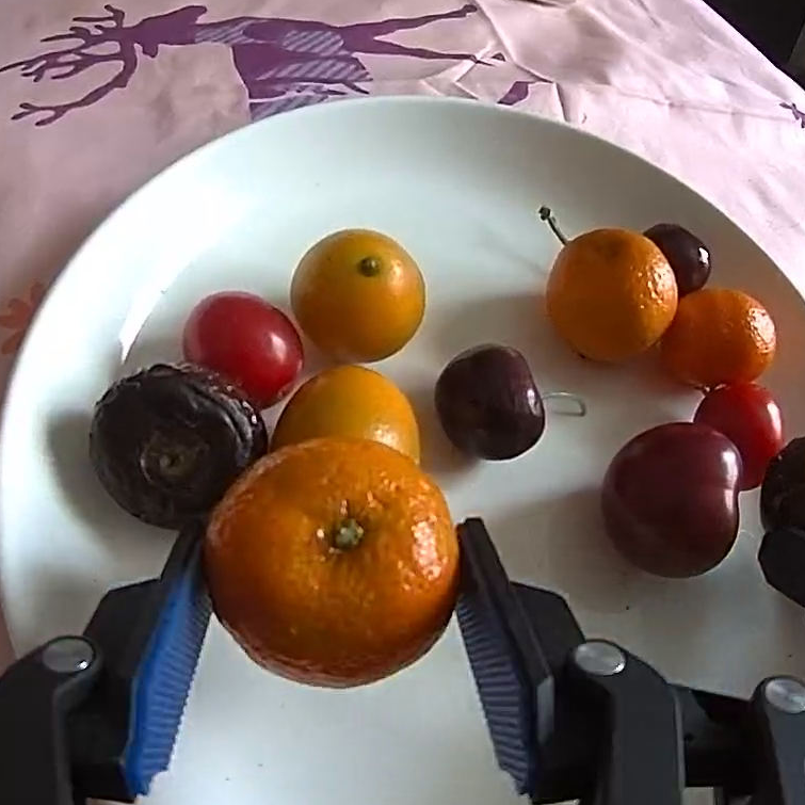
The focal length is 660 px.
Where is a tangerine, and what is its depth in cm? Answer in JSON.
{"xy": [718, 340], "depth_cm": 16.8}
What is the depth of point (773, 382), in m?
0.19
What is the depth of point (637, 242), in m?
0.17
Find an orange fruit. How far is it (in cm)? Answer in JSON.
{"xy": [333, 557], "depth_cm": 9.8}
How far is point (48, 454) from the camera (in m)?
0.14
